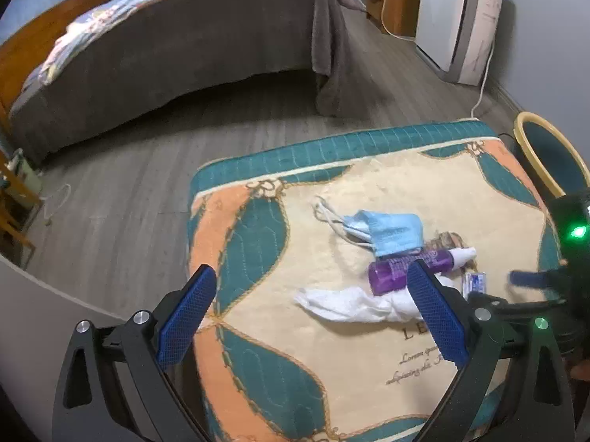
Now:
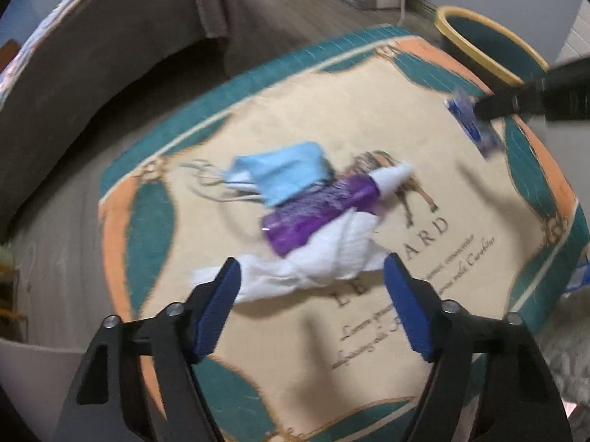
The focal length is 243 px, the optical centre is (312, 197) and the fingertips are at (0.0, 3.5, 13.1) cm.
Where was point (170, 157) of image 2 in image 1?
[289, 183]
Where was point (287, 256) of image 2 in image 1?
[383, 295]
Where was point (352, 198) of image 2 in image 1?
[437, 265]
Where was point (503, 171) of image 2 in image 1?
[533, 269]
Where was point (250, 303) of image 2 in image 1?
[347, 324]
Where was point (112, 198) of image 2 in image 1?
[215, 197]
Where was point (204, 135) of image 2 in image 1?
[324, 175]
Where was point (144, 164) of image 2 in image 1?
[260, 179]
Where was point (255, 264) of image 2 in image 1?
[364, 295]
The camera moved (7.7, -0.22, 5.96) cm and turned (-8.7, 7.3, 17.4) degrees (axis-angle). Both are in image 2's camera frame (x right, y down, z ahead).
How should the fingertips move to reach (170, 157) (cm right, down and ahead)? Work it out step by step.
Match in image 1: (289, 183)
Lens distortion: too large to triangulate
Depth ~ 22.6 cm
Right of the camera ~ -15.3 cm
Down from the camera ~ -4.4 cm
Offset = (right, down, depth) - fingertips = (-15.3, -4.4, 22.6) - (0.0, 3.5, 13.1) = (-15.3, -7.9, 9.5) cm
Between the fingers? no
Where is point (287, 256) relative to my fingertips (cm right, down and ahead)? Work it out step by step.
Match in image 1: (383, 295)
Lens distortion: too large to triangulate
Depth ~ 15.8 cm
Right of the camera = (x - centre x) * depth / focal length = (287 - 312) * 15.8 / 243 = -1.6 cm
Down from the camera = (y - centre y) * depth / focal length = (256 - 197) * 15.8 / 243 = 3.8 cm
Offset = (right, down, depth) - fingertips = (-1.6, 3.8, 15.8) - (0.0, 3.5, 13.1) = (-1.6, 0.3, 2.7) cm
Between the fingers? no
